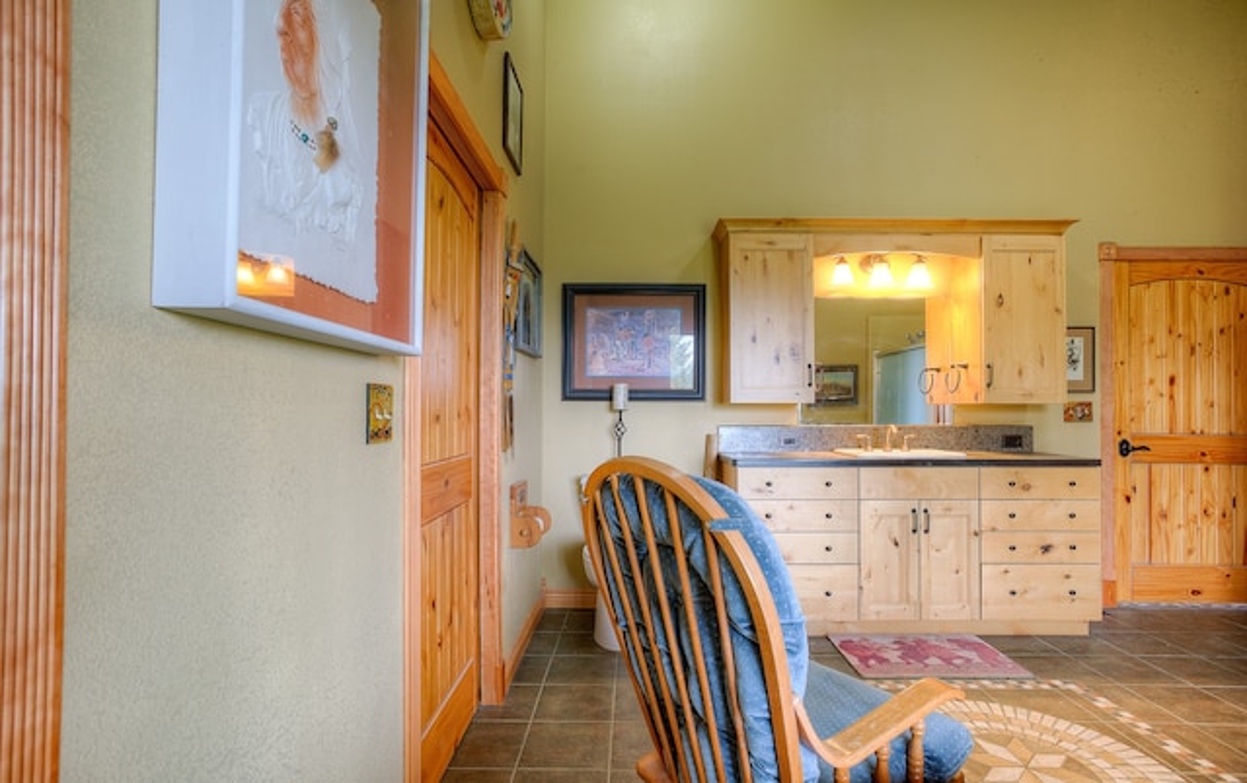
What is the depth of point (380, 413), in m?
1.322
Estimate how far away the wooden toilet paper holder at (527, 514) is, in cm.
267.8
